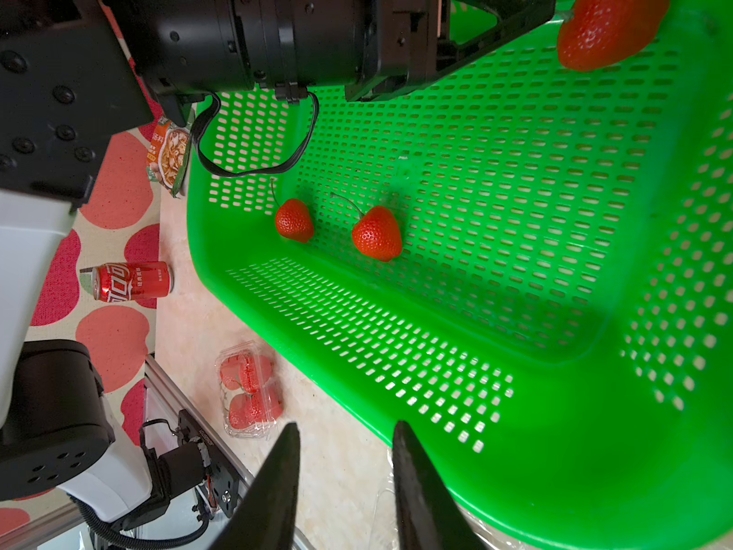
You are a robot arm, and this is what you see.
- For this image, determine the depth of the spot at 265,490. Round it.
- Approximately 0.07 m
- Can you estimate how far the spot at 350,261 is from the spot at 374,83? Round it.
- Approximately 0.18 m
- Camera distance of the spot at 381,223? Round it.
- Approximately 0.25 m
